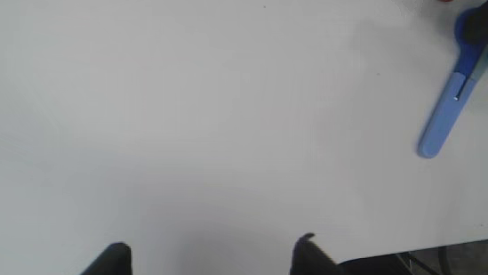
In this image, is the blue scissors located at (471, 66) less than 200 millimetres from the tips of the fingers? Nope.
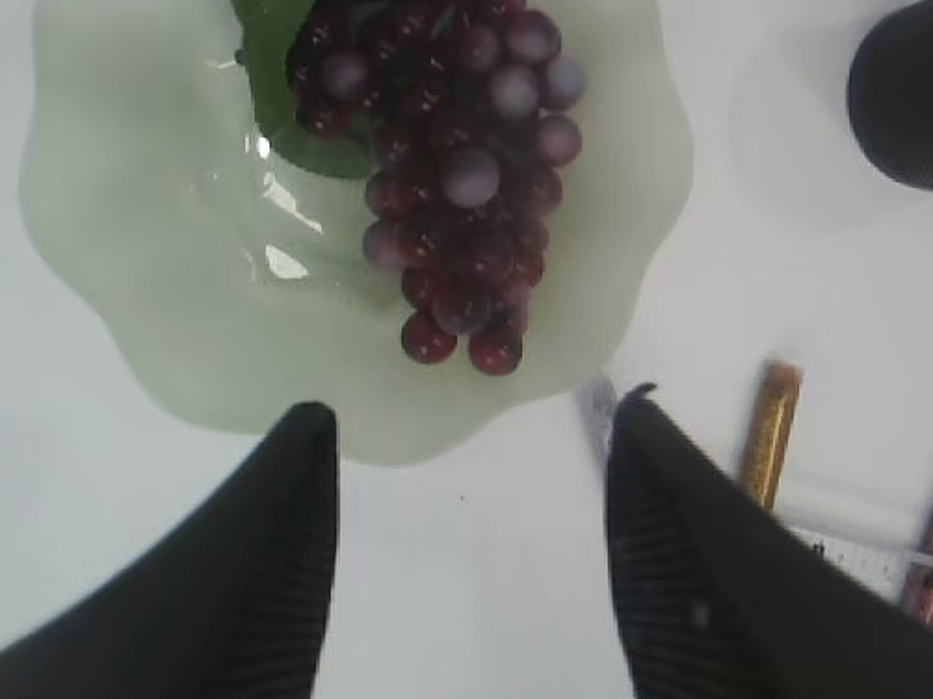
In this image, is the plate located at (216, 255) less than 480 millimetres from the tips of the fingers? Yep.
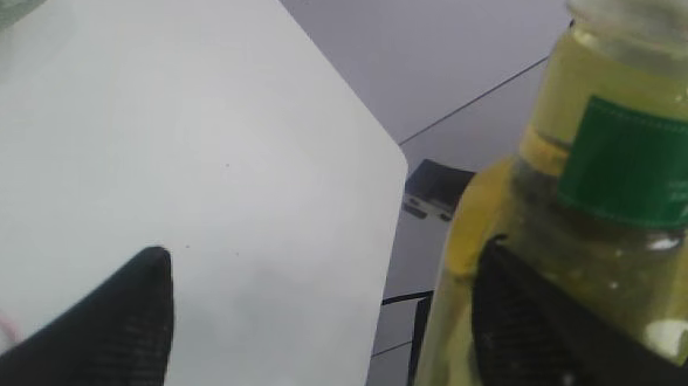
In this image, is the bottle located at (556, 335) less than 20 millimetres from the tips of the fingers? Nope.
